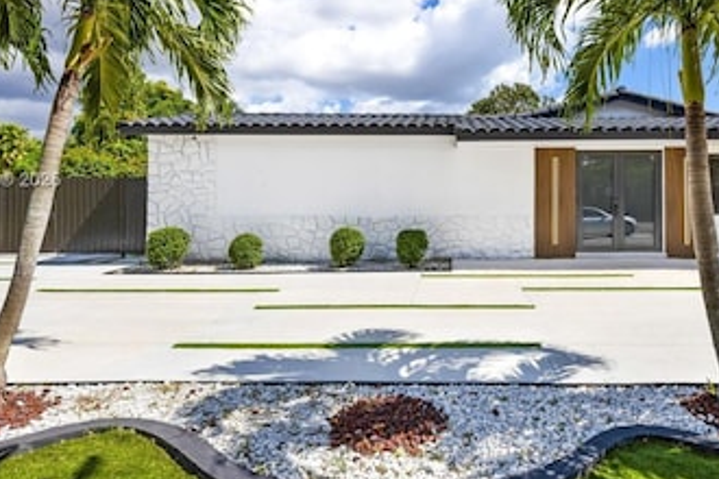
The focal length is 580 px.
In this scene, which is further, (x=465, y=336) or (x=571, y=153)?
(x=571, y=153)

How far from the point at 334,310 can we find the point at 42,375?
3.73 meters

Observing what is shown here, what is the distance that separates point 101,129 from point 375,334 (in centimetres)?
378

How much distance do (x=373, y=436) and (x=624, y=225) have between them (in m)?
11.1

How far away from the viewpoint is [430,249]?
45.3ft

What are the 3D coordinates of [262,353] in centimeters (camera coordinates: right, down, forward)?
(-95, 120, 680)

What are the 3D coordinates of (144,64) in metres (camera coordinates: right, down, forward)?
(-1.76, -1.52, 5.33)

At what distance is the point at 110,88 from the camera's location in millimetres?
5959

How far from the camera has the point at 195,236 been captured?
1461 centimetres

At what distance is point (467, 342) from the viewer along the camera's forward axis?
6.90m

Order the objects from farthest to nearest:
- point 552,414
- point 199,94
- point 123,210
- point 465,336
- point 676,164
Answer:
point 123,210
point 676,164
point 465,336
point 199,94
point 552,414

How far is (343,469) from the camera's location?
386 cm

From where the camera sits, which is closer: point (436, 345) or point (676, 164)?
point (436, 345)

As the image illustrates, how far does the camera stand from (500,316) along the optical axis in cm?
816

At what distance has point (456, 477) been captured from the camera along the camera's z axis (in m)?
3.65

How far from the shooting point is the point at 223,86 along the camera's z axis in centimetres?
616

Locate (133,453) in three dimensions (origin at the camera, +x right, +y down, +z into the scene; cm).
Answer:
(-139, 137, 436)

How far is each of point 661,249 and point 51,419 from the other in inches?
490

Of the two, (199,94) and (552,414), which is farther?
(199,94)

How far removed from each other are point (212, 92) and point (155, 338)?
3.21 metres

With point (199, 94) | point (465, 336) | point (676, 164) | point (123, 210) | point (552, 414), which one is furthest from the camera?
point (123, 210)

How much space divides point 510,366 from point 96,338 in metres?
4.91

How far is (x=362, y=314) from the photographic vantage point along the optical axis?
8680 millimetres
